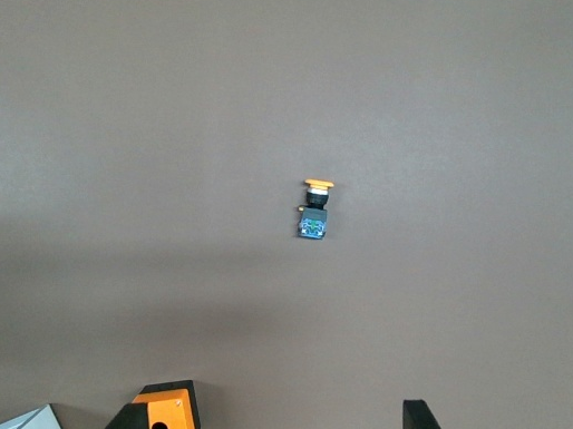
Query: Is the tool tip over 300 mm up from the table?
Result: Yes
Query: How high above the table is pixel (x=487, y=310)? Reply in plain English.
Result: Pixel (x=487, y=310) is 0 mm above the table.
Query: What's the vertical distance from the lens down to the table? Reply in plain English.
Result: The lens's height over the table is 600 mm.
